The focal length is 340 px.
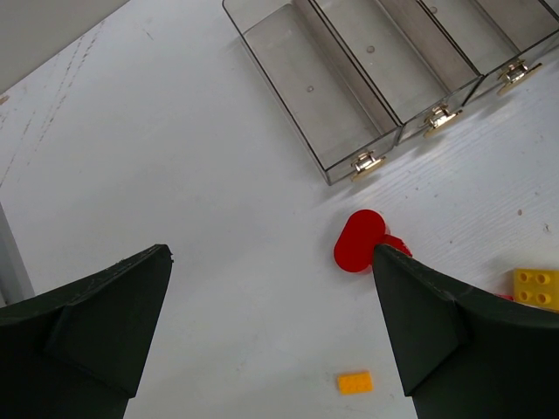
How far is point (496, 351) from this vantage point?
0.064 meters

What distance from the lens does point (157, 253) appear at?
0.140m

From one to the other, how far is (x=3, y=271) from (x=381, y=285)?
0.518m

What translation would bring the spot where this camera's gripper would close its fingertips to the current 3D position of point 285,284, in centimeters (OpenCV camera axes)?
(0.9, 5.9, 22.0)

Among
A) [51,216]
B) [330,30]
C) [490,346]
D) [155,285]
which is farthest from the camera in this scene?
[51,216]

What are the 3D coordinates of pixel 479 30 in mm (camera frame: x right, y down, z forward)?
(212, -196, 361)

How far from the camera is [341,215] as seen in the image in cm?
36.7

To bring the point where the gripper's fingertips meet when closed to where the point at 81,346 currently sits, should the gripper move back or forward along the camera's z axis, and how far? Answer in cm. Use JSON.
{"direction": "back", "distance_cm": 6.3}

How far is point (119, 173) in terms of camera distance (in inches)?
16.96

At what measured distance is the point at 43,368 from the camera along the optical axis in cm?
7.3

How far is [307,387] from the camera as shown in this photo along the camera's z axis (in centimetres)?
35.1

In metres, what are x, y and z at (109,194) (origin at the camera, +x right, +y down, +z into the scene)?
(-0.218, -0.026, 0.430)

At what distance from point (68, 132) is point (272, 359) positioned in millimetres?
395

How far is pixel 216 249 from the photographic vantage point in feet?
1.282

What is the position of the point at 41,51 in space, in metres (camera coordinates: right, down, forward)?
(-0.332, -0.226, 0.467)

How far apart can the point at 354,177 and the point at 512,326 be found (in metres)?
0.280

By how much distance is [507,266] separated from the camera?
328 millimetres

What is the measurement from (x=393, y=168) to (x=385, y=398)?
23.3cm

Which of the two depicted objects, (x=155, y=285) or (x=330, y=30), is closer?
(x=155, y=285)

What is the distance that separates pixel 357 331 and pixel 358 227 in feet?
0.357

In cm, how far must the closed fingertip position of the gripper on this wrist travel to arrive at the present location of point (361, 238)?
19.3

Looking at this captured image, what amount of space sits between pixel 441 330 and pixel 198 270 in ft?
1.105

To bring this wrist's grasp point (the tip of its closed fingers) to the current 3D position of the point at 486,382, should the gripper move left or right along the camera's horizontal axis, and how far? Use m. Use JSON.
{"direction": "right", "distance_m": 0.047}

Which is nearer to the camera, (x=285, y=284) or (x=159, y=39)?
(x=285, y=284)

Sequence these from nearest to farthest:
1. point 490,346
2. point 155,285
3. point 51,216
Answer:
point 490,346, point 155,285, point 51,216

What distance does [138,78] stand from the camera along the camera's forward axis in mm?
444

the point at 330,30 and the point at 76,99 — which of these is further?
the point at 76,99
